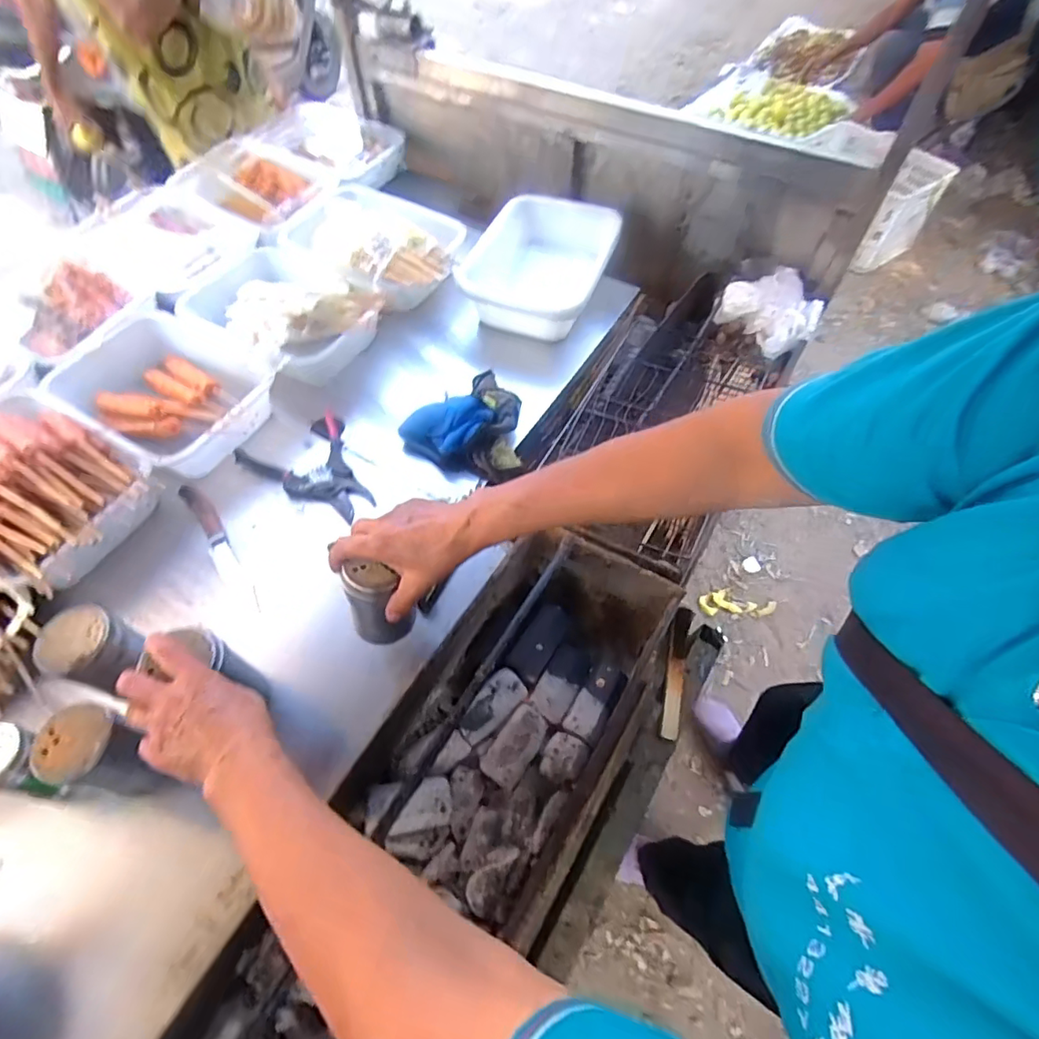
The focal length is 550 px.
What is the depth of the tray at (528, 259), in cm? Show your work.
Edges: (567, 199), (501, 331)
True size parallel to the image plane ≈ 24.5 cm
Apparent size = √((567 − 501)² + (331 − 199)²) = 148 px
Distance = focal length × true size / apparent size = 550 × 24.5 / 148 = 91.0 cm
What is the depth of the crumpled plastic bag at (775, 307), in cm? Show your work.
Edges: (729, 283), (810, 338)
True size parallel to the image plane ≈ 15.9 cm
Apparent size = √((810 − 729)² + (338 − 283)²) = 98 px
Distance = focal length × true size / apparent size = 550 × 15.9 / 98 = 89.2 cm
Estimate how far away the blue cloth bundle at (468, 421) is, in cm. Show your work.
Edges: (398, 427), (517, 427)
True size parallel to the image plane ≈ 16.4 cm
Apparent size = 517 − 398 = 119 px
Distance = focal length × true size / apparent size = 550 × 16.4 / 119 = 75.8 cm
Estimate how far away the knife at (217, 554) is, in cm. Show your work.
Edges: (189, 484), (254, 611)
True size parallel to the image plane ≈ 17.8 cm
Apparent size = √((254 − 189)² + (611 − 484)²) = 143 px
Distance = focal length × true size / apparent size = 550 × 17.8 / 143 = 68.5 cm
